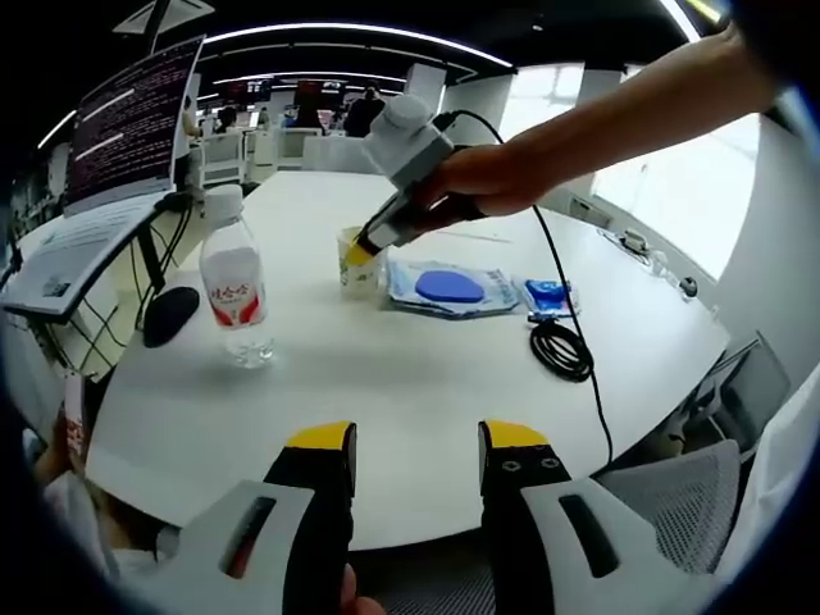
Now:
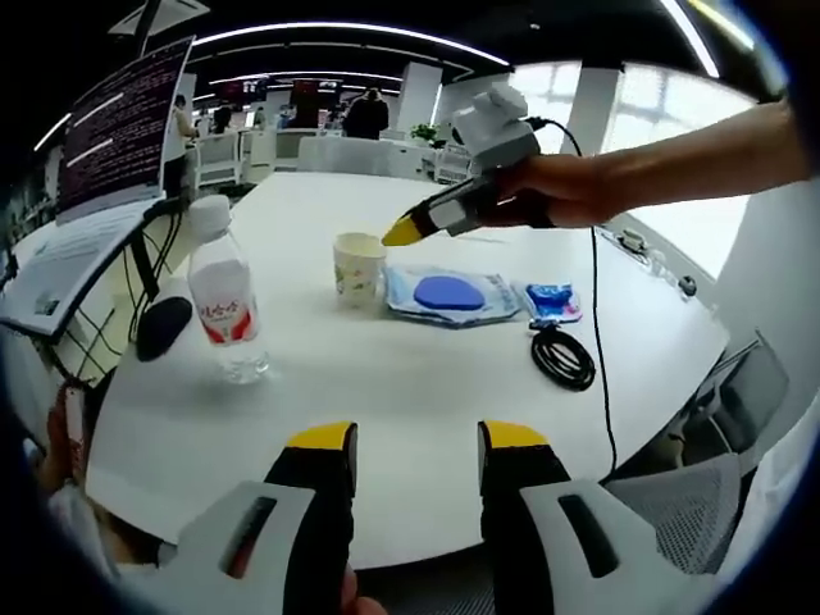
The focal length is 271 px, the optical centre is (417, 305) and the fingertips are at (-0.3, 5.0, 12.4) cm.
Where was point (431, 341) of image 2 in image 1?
[431, 331]
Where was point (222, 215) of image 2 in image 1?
[235, 202]
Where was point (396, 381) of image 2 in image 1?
[397, 369]
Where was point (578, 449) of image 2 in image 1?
[576, 439]
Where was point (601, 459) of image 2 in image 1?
[598, 452]
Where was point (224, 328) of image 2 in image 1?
[233, 311]
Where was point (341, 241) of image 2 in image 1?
[345, 234]
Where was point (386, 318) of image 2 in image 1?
[388, 308]
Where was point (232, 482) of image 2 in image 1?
[233, 480]
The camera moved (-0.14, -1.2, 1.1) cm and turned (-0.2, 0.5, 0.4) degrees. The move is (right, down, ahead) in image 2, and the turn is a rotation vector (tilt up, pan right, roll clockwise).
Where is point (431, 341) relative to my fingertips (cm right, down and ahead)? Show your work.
Match in image 1: (431, 331)
Lens distortion: small
Corrected for the turn = (431, 331) rotated by (0.2, -0.5, -0.4) degrees = (429, 330)
Shift in y = 330 - 341 = -11 px
Pixels from centre = 330 - 305 = 25 px
Depth = (focal length * move down - pixels from centre * move ahead) / shift = (271 * (-1.2) - 25 * 1.1) / (-11) = (-325.2 - 27.5) / (-11) = -352.7 / (-11) = 32.1 cm
Right of the camera = (x - centre x) * depth / focal length = (431 - 417) * 32.1 / 271 = 1.7 cm
Down from the camera = (y - centre y) * depth / focal length = (341 - 305) * 32.1 / 271 = 4.3 cm
From the fingertips = (right, down, depth) - fingertips = (1.7, 4.3, 32.1) - (-0.3, 5.0, 12.4) = (2.0, -0.7, 19.7) cm
Between the fingers? no
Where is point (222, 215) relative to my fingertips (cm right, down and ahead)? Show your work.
Match in image 1: (235, 202)
Lens distortion: too large to triangulate
Depth: about 13.7 cm
Right of the camera: about -12.8 cm
Down from the camera: about -5.9 cm
From the fingertips = (right, down, depth) - fingertips = (-12.8, -5.9, 13.7) - (-0.3, 5.0, 12.4) = (-12.5, -10.9, 1.3) cm
Between the fingers? no
